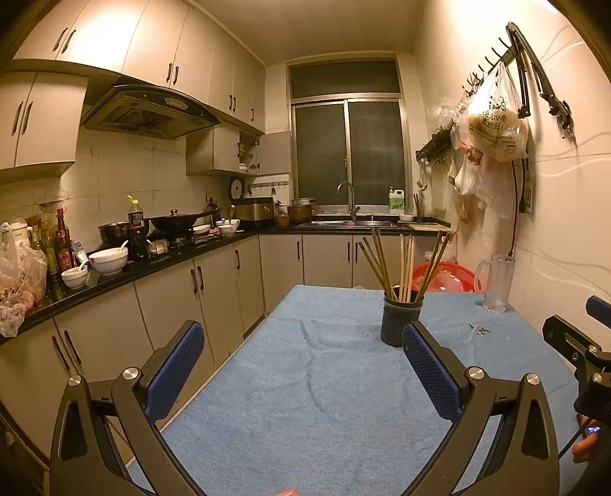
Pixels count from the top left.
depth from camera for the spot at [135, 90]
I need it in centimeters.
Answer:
64.3 centimeters
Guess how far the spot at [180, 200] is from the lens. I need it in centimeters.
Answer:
160.8 centimeters
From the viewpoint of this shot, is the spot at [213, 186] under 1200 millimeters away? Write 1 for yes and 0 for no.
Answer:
0
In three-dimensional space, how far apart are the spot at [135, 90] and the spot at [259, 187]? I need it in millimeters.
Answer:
1664 millimeters
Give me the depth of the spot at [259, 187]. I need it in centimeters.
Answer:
227.8 centimeters
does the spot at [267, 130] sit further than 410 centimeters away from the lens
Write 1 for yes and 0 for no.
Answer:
0
